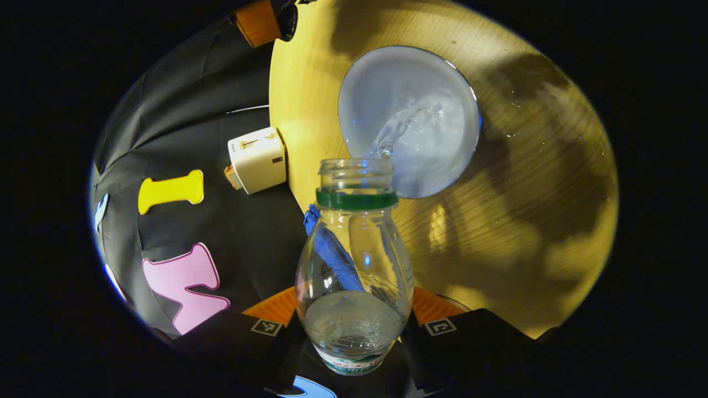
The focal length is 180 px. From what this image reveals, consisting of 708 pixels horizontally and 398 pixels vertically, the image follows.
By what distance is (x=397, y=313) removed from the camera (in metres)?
0.074

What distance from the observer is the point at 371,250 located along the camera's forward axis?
0.264 ft

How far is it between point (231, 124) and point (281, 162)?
0.299 metres

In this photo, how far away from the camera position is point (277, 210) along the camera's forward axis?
0.532m

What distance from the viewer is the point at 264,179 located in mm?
502

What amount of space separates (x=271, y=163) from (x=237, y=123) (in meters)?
0.280

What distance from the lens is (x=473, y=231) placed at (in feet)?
0.401

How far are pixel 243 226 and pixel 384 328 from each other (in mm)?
505

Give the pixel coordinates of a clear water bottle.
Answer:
[354, 265]

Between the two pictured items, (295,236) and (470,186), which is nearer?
(470,186)

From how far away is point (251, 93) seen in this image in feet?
1.664

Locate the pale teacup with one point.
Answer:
(410, 118)

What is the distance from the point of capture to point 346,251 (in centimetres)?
7.9

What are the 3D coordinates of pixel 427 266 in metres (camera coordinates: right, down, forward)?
(0.089, 0.088, 0.187)

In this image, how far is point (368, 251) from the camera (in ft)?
0.261

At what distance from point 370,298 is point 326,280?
0.024m

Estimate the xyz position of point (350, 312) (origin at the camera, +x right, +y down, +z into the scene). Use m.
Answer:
(-0.001, 0.062, 0.072)

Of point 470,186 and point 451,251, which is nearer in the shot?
point 470,186

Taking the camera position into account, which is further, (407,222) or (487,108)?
(407,222)
